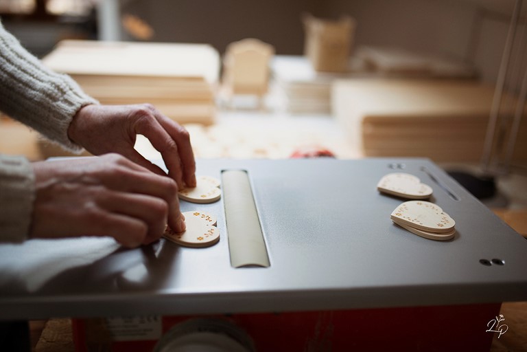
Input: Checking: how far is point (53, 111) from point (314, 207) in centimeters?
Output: 38.8 cm
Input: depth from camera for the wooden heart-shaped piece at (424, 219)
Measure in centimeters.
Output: 92.7 cm
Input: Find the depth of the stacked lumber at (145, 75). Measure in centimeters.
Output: 137.9 cm
